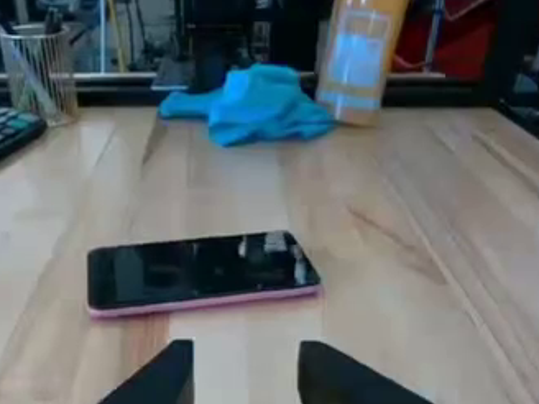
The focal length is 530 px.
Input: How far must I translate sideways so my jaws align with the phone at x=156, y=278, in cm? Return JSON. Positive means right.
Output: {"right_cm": -4.1}
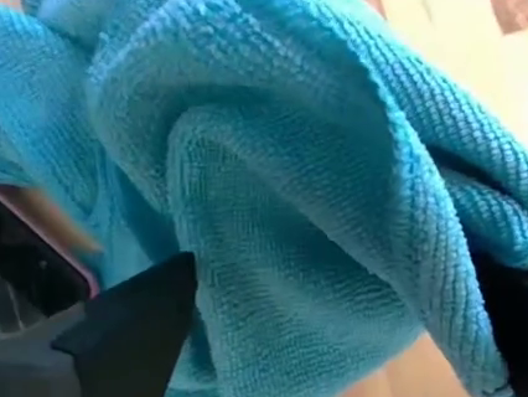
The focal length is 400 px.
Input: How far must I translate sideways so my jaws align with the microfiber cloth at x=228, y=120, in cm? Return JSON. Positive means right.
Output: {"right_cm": -2.8}
